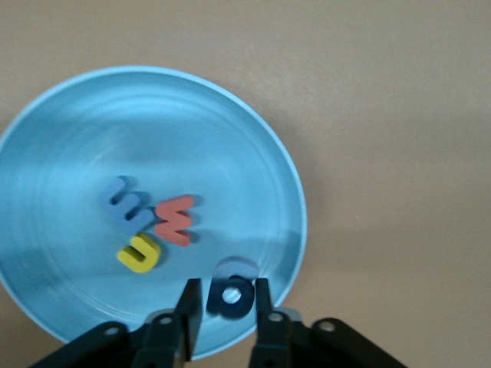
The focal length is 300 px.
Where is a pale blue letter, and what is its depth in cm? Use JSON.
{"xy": [126, 205], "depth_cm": 19.3}
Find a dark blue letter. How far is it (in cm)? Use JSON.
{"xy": [229, 296], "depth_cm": 14.7}
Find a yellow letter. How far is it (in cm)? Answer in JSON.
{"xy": [140, 254], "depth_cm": 20.7}
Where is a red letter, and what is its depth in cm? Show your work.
Location: (176, 220)
Edge pixels: (171, 242), (174, 198)
Apparent size = √((174 - 171)² + (242 - 198)²) = 44 px
Real size ≈ 3.0 cm
Distance = focal length · real size / apparent size = 300 · 3.0 / 44 = 20.5 cm
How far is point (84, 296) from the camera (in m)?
0.206
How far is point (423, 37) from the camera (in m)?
0.193
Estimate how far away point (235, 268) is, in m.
0.147
